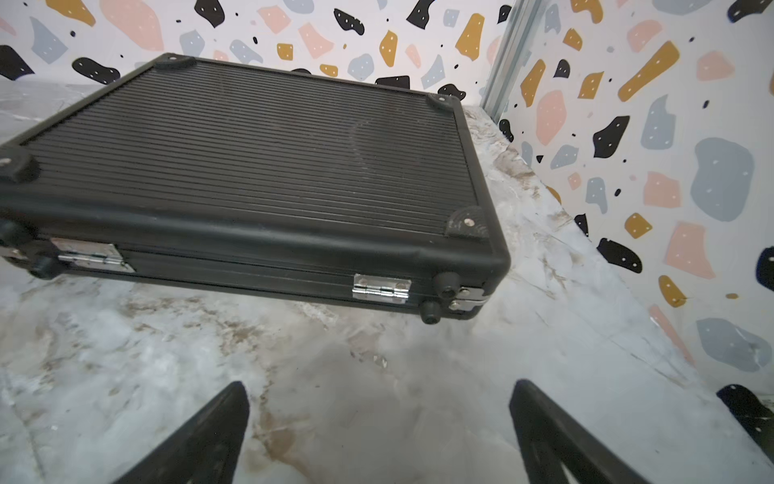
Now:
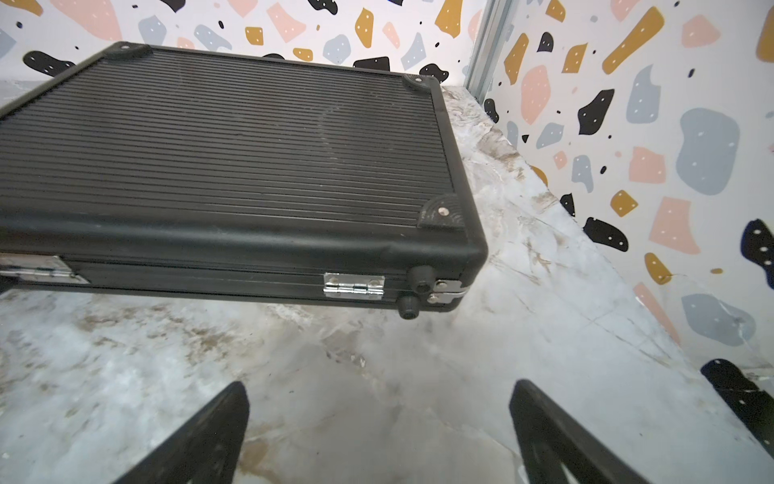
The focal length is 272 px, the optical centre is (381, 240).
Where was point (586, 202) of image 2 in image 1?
[600, 223]
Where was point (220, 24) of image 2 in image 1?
[254, 40]
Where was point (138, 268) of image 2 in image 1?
[183, 259]
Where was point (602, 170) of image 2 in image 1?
[617, 192]
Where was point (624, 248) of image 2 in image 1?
[638, 270]
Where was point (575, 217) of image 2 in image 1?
[589, 237]
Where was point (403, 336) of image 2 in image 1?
[423, 341]
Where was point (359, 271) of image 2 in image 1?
[387, 274]
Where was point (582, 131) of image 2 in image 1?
[597, 154]
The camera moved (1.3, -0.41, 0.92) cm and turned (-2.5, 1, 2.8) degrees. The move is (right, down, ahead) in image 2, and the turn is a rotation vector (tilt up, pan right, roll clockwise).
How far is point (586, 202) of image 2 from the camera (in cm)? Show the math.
In image 1: (600, 223)
Lens distortion: small
With the camera's turn undone = (600, 223) rotated by (2.5, -1, -2.8) degrees = (592, 201)
Disparity in x = 592 - 586 = 6 px, too small to triangulate
Depth: about 29.5 cm
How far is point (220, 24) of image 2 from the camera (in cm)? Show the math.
In image 1: (254, 40)
Lens distortion: small, but non-square pixels can throw off triangulation
Depth: about 33.8 cm
